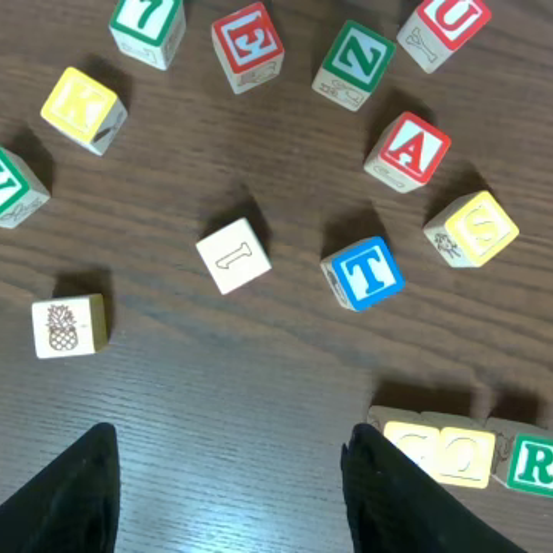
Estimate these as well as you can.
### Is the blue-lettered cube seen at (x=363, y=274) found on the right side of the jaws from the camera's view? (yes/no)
Yes.

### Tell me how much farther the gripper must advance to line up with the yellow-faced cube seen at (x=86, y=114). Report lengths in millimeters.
196 millimetres.

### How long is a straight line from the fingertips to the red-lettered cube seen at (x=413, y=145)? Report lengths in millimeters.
216 millimetres.

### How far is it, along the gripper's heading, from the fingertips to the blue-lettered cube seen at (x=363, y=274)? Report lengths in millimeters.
163 millimetres.

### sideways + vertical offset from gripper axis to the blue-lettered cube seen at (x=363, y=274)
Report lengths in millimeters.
71 millimetres right / 41 millimetres down.

